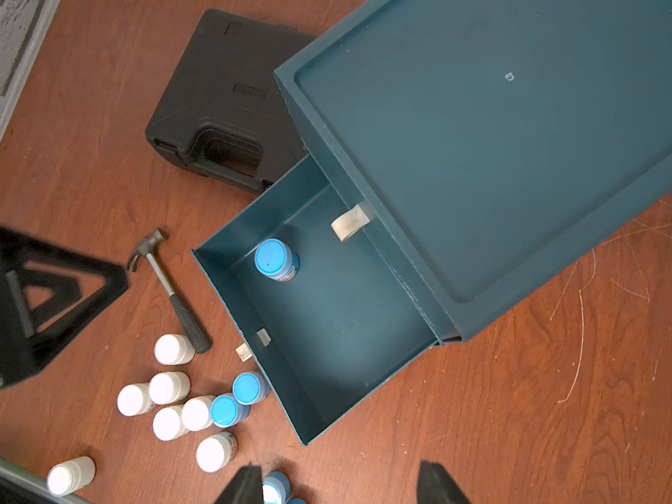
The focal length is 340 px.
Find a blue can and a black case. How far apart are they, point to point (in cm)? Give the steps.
Blue can: at (276, 260), depth ≈ 32.7 cm
Black case: at (220, 130), depth ≈ 39.0 cm
Gap across the image ≈ 16.7 cm
Depth gap = 39.0 − 32.7 = 6.3 cm
Total distance = √(gap across the image² + depth gap²) = √(16.7² + 6.3²) = 17.8 cm
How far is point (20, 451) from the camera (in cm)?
42.8
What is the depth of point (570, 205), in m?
0.169
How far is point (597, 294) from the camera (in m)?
0.365
